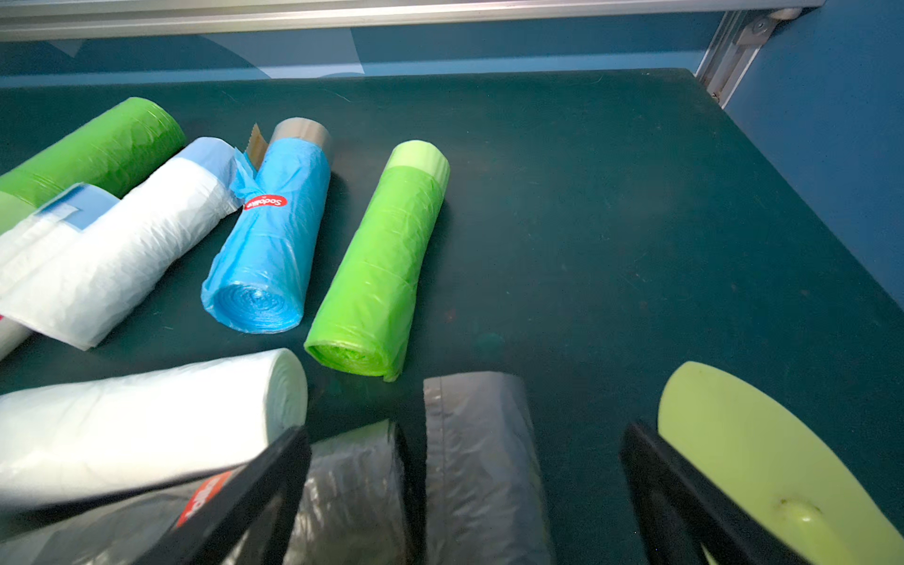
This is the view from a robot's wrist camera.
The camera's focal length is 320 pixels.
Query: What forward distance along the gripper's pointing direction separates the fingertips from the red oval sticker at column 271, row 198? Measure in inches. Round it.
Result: 5 inches
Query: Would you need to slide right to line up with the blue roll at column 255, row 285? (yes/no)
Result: no
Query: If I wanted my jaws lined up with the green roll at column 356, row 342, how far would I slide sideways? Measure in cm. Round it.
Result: left 5 centimeters
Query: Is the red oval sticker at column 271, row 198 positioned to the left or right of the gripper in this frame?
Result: left
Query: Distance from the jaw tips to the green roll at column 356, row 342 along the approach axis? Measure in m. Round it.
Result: 0.05 meters
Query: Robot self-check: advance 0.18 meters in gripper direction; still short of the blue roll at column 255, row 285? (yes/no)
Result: no
